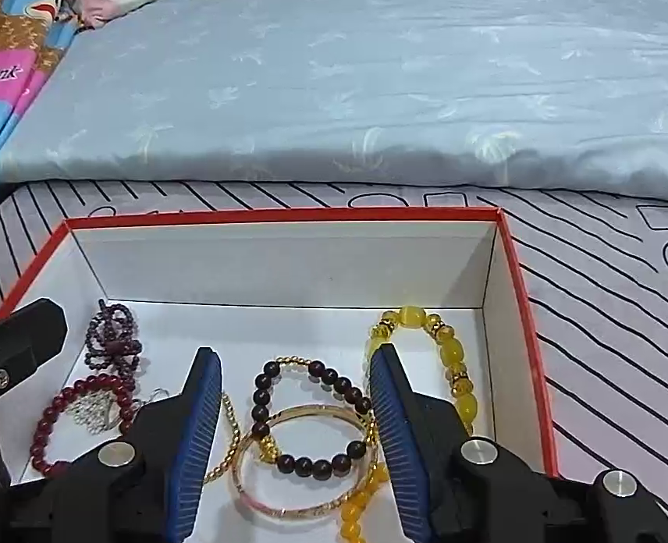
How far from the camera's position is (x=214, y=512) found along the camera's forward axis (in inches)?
7.17

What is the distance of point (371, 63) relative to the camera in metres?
0.42

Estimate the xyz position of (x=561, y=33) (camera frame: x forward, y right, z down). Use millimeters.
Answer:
(466, 269, -268)

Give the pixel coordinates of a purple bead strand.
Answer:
(114,335)

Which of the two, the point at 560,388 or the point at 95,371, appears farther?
the point at 95,371

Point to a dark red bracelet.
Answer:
(65, 421)

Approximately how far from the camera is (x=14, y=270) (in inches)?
12.20

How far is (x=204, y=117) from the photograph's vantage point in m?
0.37

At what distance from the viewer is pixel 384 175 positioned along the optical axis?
0.32 m

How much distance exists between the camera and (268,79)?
0.41 m

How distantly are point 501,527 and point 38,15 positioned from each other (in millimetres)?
809

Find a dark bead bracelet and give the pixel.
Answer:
[311,421]

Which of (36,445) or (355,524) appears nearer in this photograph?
(355,524)

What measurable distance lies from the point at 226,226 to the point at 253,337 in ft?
0.20

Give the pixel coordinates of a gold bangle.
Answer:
[300, 512]

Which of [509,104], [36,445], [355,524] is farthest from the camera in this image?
[509,104]

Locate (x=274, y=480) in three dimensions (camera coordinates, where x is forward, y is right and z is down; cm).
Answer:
(19.2, -2.4, 8.9)

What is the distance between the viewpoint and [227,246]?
0.776 feet

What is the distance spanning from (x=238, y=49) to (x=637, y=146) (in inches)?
16.25

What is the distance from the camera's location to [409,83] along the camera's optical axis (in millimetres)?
381

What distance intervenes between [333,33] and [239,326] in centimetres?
38.2
